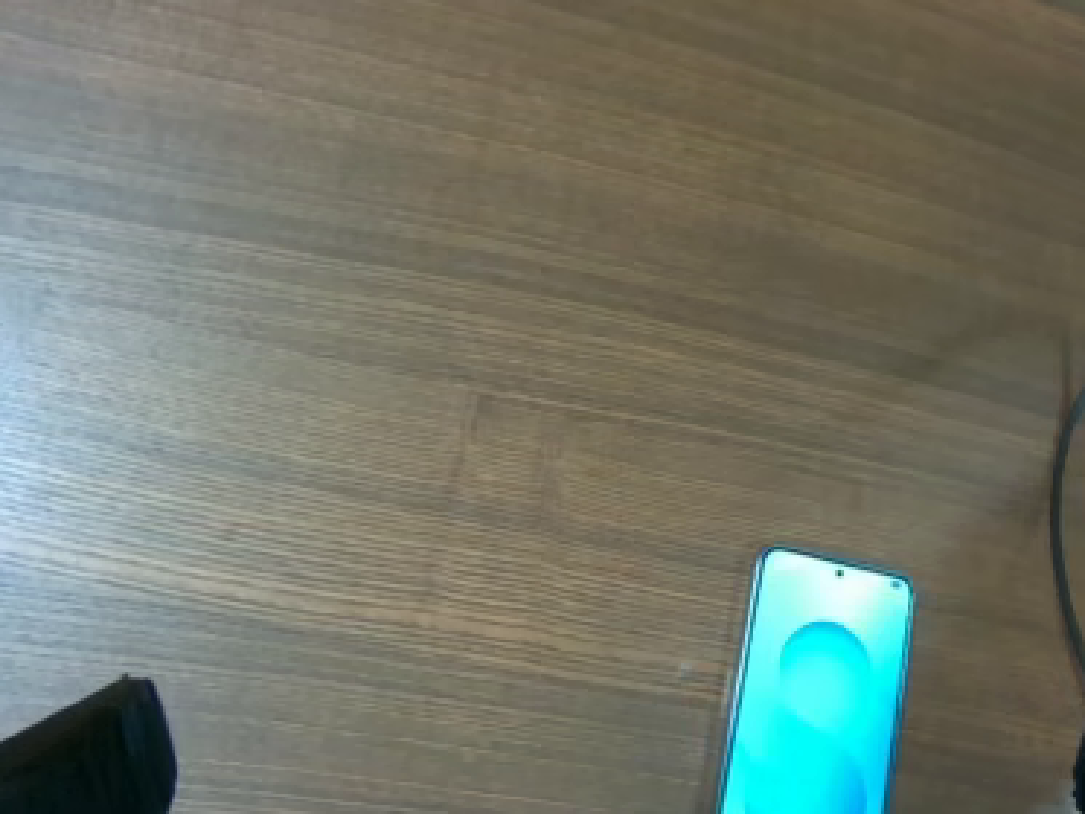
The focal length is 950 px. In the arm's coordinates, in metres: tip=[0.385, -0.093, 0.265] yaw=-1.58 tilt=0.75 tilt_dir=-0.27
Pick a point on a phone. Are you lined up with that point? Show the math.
Phone: at (804, 789)
Spot straight below the gripper: (455, 670)
Error right in the image ~ 0.138 m
Error up in the image ~ -0.045 m
Image right, in the arm's axes = (cos(yaw), sin(yaw)) = (cos(-1.58), sin(-1.58)) = (-0.009, -1.000)
Image up, in the arm's axes = (-sin(yaw), cos(yaw)) = (1.000, -0.009)
Move = error right * image right + error up * image up = 0.138 * (-0.009, -1.000) + (-0.045) * (1.000, -0.009) = (-0.046, -0.138) m
New position = tip + move = (0.385, -0.093) + (-0.046, -0.138) = (0.339, -0.231) m
Distance to move = sqrt((-0.046)**2 + (-0.138)**2) = 0.145 m
Lined up (within 0.02 m)? 0.145 >= 0.02, so no
